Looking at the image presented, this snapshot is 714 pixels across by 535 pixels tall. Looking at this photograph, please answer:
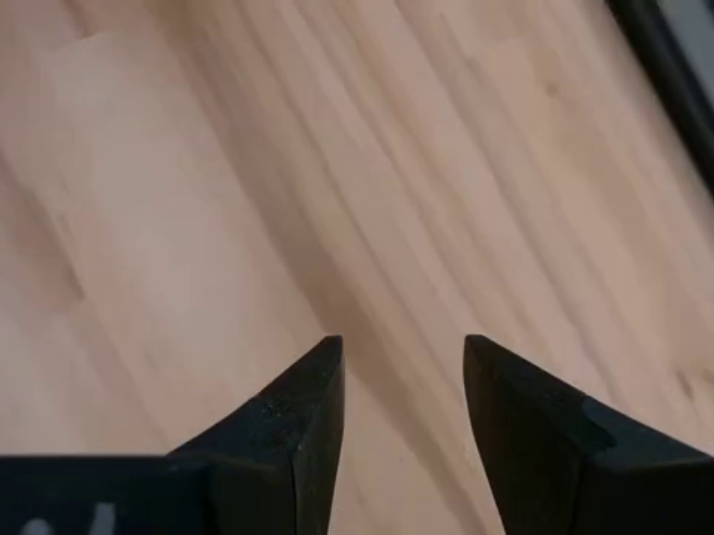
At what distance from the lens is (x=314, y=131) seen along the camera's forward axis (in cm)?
30.5

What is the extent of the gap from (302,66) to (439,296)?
169 mm

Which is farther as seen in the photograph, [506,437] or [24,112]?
[24,112]

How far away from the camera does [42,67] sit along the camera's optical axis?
0.290 meters

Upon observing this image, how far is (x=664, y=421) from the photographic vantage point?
1.047ft

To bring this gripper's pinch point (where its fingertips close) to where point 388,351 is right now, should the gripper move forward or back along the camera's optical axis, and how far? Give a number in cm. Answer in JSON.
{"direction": "forward", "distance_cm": 19.4}

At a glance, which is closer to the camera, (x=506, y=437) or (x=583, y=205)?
(x=506, y=437)

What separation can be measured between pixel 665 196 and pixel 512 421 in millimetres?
320

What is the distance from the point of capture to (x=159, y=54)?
0.978ft

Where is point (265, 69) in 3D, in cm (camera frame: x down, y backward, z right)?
(-12.4, -30.4, -5.7)

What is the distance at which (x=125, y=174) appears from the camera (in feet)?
0.958

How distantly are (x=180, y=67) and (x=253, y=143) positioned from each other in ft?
0.210

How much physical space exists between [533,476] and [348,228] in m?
0.241

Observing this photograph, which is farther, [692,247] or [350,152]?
[692,247]

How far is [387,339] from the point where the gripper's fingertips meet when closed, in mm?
196

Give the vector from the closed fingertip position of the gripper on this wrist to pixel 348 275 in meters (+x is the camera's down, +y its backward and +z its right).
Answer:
(-0.014, -0.194, -0.017)

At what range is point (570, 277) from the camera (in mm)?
318

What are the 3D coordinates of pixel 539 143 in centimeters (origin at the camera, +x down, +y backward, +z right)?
(-8.3, -32.1, 12.1)

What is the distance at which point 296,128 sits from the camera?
30.4 centimetres

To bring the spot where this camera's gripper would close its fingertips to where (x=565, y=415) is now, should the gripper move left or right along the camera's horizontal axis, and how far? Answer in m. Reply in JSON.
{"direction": "right", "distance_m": 0.017}

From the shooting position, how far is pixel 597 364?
12.44 inches

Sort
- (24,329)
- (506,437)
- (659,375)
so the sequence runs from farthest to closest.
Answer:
(659,375) > (24,329) > (506,437)

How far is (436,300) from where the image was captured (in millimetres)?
307

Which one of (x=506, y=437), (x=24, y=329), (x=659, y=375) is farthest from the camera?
(x=659, y=375)

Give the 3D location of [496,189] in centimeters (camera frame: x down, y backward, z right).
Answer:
(-5.1, -31.6, 9.1)

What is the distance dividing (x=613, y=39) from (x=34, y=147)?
38.0cm

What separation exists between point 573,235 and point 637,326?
0.247ft
